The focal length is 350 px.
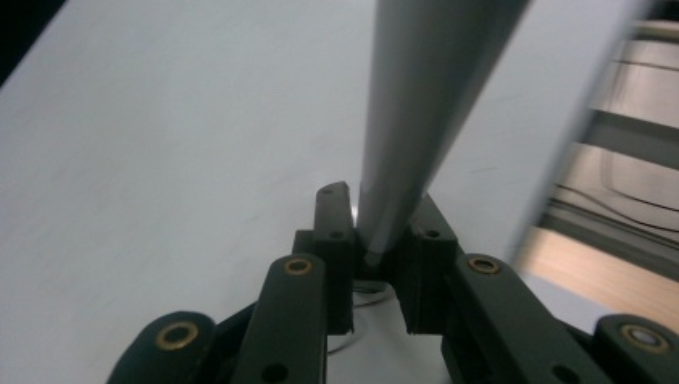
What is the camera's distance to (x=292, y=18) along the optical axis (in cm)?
17.8

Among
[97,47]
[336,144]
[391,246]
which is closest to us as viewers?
[391,246]

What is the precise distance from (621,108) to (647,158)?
0.245m

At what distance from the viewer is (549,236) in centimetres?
35.3

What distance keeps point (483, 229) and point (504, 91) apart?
0.050 metres

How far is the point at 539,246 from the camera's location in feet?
1.113

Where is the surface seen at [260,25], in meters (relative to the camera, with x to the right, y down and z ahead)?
(-0.042, -0.089, 0.187)

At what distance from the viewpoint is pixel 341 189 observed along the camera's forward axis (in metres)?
0.105

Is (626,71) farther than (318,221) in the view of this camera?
Yes

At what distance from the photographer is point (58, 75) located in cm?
25.9

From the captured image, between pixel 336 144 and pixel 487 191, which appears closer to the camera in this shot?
pixel 487 191

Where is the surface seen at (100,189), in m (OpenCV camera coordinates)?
(-0.131, -0.001, 0.190)

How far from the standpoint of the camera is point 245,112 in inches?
6.58

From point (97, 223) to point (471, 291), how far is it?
0.626 ft

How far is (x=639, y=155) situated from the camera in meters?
1.330

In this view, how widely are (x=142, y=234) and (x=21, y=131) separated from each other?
174mm

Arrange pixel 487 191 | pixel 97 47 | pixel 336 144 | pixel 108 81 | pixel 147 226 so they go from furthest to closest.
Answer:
pixel 97 47 → pixel 108 81 → pixel 147 226 → pixel 336 144 → pixel 487 191

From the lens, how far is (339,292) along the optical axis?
77 mm

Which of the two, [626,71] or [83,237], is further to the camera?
[626,71]

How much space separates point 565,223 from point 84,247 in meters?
1.577

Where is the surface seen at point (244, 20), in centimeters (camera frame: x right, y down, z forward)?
(-5.3, -9.6, 19.4)

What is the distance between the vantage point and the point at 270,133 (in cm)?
15.6

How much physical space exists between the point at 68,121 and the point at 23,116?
0.062m
